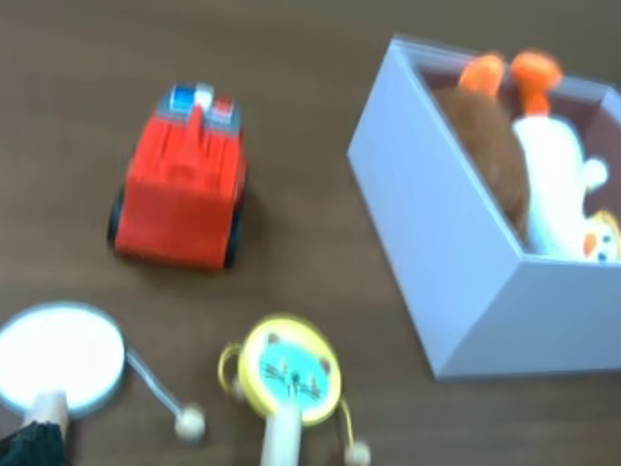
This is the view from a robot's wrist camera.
Input: From the camera's angle, does the red toy truck head right if it's pushed away from the yellow cat-face rattle drum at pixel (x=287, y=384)?
Output: no
Input: Which way, right or left in the camera view, would the red toy truck need to slide to close the horizontal gap with the yellow cat-face rattle drum?
Output: right
